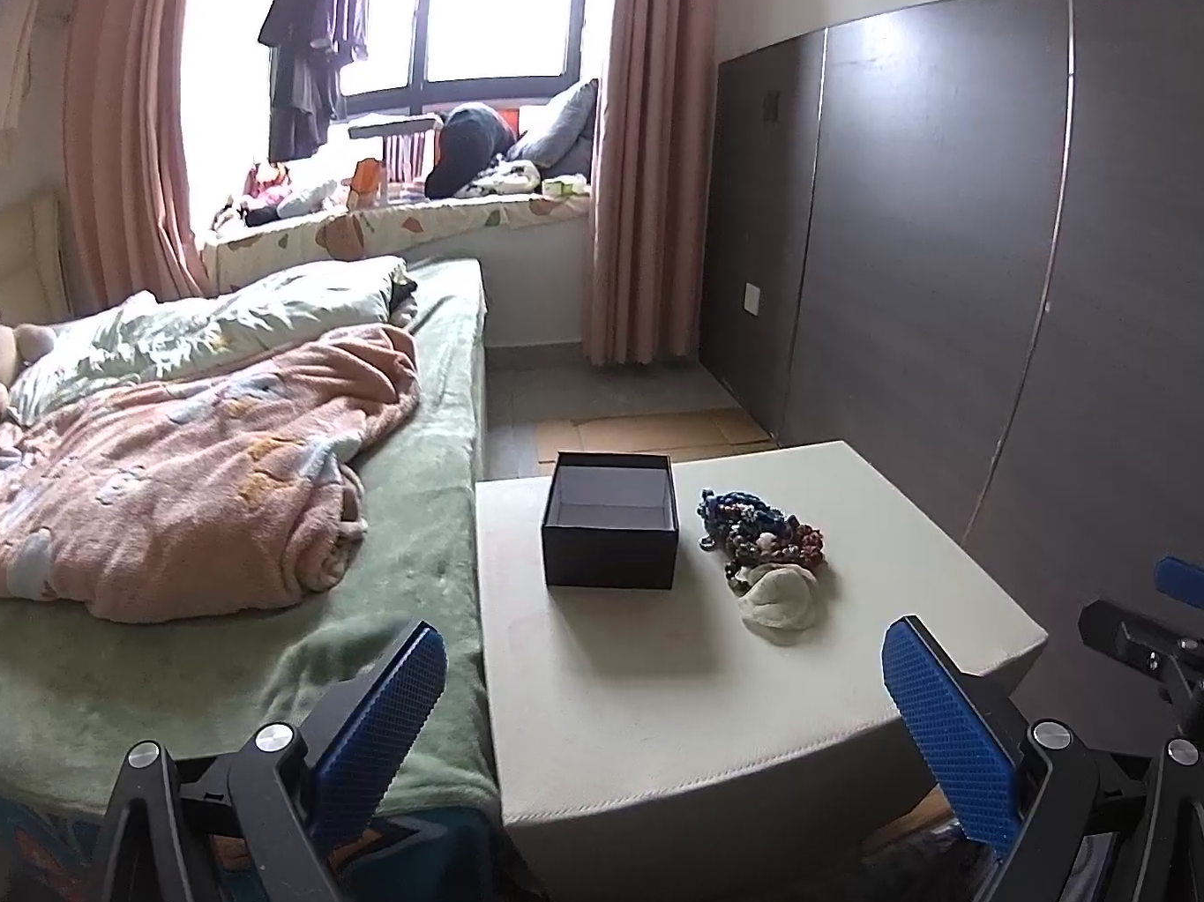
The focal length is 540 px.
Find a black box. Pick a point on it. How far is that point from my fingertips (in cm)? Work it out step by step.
Where the fingertips would meet: at (660, 611), depth ~ 13.1 cm
Black box: at (609, 520), depth ~ 43.0 cm
Ahead = object depth - fingertip depth = 43.0 - 13.1 = 29.9 cm
Right of the fingertips ~ -4.1 cm
Down from the fingertips ~ 0.5 cm
Distance = sqrt(ahead**2 + right**2 + down**2) = sqrt(29.9**2 + (-4.1)**2 + 0.5**2) = 30.2 cm
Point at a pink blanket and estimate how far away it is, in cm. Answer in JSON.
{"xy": [207, 496], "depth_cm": 35.7}
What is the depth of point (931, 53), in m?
0.726
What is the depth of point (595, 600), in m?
0.422
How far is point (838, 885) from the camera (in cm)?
53.8
